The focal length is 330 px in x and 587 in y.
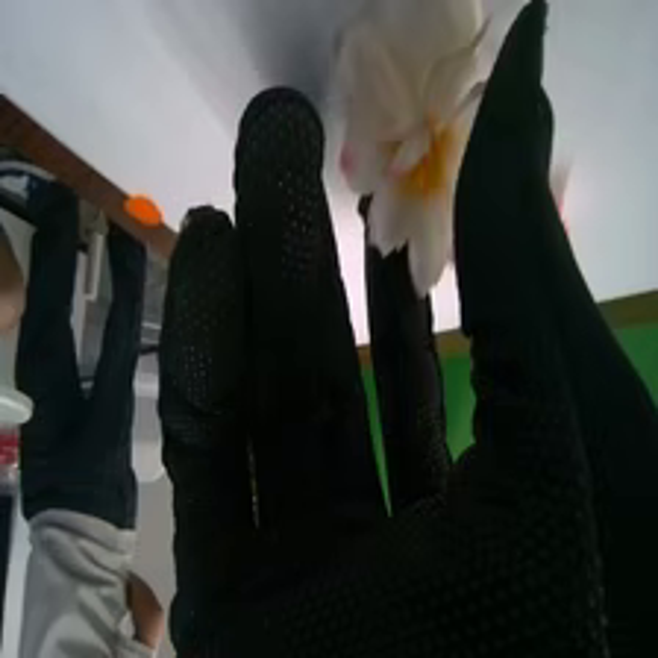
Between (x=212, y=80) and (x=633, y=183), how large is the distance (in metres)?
0.19

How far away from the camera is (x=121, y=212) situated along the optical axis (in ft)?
0.57

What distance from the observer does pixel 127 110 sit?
0.418ft

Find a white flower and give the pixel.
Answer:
(418,163)

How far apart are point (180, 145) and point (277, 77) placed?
5.1 cm

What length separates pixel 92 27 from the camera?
0.11 meters

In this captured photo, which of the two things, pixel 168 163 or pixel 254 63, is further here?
pixel 168 163

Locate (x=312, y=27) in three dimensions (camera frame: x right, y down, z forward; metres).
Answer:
(-0.006, -0.053, 0.105)

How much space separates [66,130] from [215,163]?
0.06 metres

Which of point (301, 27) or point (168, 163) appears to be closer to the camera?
point (301, 27)

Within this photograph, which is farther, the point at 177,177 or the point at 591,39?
the point at 177,177

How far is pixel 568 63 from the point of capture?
114mm

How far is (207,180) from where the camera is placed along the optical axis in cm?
15.6

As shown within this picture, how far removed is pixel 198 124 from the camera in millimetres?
132

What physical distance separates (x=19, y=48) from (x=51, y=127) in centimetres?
2.4

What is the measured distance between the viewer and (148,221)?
0.18 meters

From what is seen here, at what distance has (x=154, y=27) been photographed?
106 millimetres

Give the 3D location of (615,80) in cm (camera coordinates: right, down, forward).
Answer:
(10.1, -4.9, 11.7)
